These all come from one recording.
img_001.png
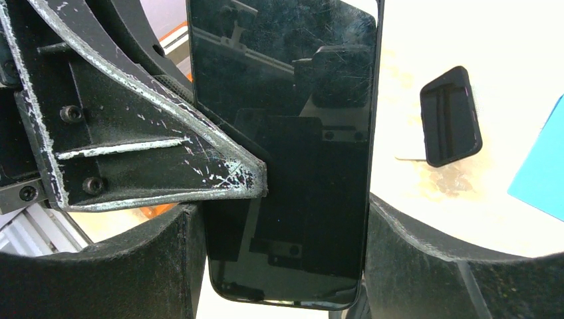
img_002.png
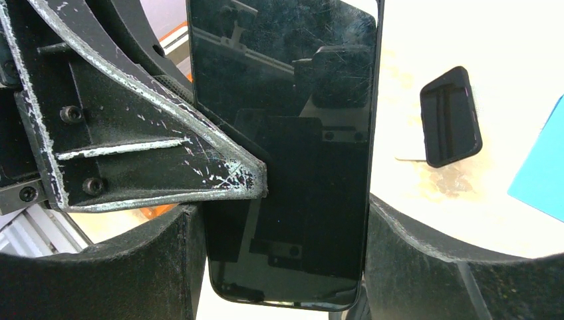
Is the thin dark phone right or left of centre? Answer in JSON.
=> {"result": "right"}
